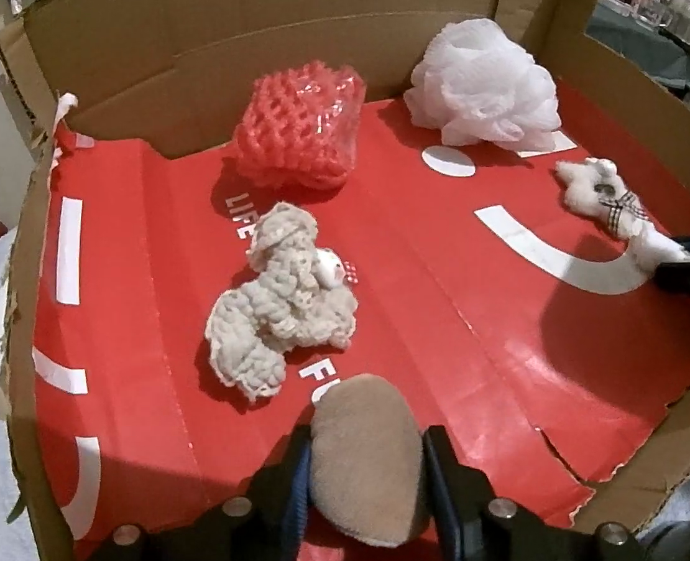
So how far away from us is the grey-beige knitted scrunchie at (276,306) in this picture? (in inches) Maybe 4.7 in.
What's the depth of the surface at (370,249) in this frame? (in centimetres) 17.1 cm, roughly.
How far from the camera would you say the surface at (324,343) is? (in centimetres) 13.7 cm.
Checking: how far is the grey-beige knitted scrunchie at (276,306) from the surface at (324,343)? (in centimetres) The distance is about 2.7 cm.
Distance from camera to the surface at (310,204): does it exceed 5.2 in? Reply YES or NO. YES
